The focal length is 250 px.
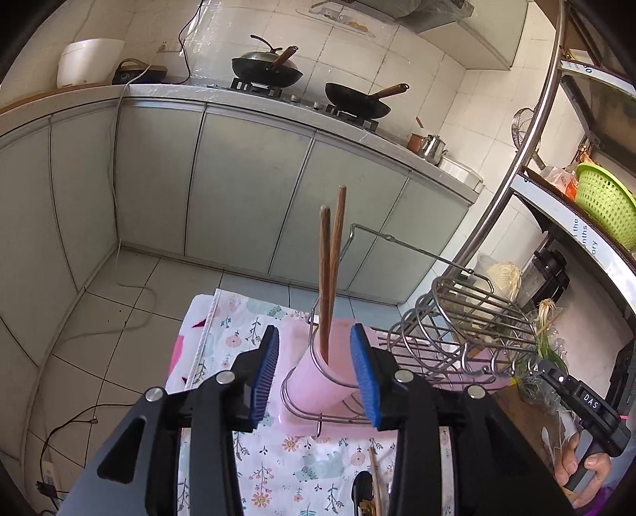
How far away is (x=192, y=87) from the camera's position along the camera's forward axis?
0.552 meters

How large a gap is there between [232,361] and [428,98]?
1.570m

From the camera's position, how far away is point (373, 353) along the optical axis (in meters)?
0.095

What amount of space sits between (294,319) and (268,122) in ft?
2.136

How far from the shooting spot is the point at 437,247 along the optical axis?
1077 millimetres

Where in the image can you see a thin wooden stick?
[375, 481]

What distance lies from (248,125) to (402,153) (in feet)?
1.804

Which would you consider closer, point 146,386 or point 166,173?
point 146,386

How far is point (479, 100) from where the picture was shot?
2.777ft

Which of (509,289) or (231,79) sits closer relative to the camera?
(509,289)

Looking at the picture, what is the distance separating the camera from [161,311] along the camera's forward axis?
2.617 ft

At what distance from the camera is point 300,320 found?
0.372 metres

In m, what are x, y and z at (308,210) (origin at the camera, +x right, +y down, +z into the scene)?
(-0.026, -0.227, 0.912)

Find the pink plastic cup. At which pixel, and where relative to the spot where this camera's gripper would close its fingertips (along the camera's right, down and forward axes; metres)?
[318, 376], offset (0.002, 0.048, 0.047)

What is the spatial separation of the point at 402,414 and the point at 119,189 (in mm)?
1131

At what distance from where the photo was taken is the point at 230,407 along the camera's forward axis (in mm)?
66

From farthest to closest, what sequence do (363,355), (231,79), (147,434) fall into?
1. (231,79)
2. (363,355)
3. (147,434)

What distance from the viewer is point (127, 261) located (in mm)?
882

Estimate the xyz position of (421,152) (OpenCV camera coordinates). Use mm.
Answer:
(535, -594, 1043)
